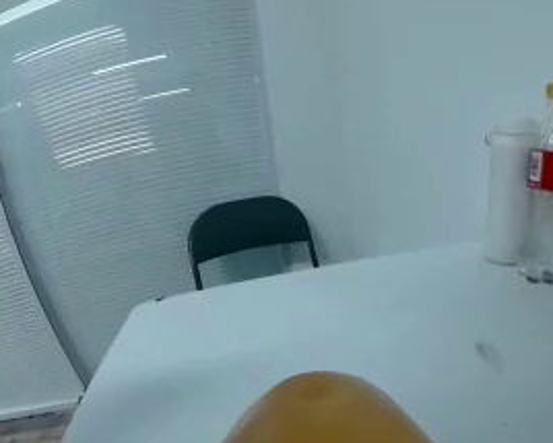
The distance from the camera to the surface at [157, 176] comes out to 1.27 m.
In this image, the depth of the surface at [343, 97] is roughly 1.17 m.
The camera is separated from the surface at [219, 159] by 1.29 m.
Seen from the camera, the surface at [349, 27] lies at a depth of 1.02 m.
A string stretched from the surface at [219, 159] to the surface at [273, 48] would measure 0.48 m.
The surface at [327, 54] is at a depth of 1.23 m.
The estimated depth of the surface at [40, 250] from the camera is 1.26 m.
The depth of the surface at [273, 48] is 1.21 m.
